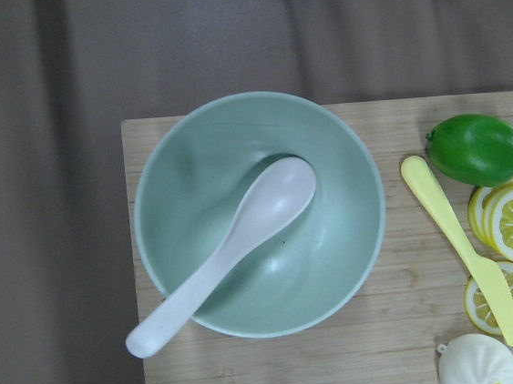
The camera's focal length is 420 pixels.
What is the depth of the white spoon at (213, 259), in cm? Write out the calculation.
True size: about 14.8 cm
Edges: (126, 347), (309, 165)
Size in the image = sqrt((309 - 126)^2 + (347 - 165)^2) = 258 px
Distance = focal length * true size / size in the image = 420 * 14.8 / 258 = 24.1 cm
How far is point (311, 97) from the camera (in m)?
0.346
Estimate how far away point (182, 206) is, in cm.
25.4
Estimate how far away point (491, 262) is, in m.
0.335
